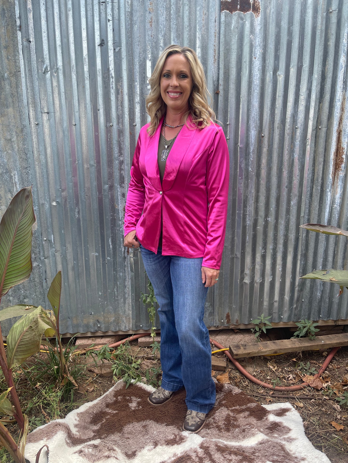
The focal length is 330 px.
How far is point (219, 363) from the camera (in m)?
2.820
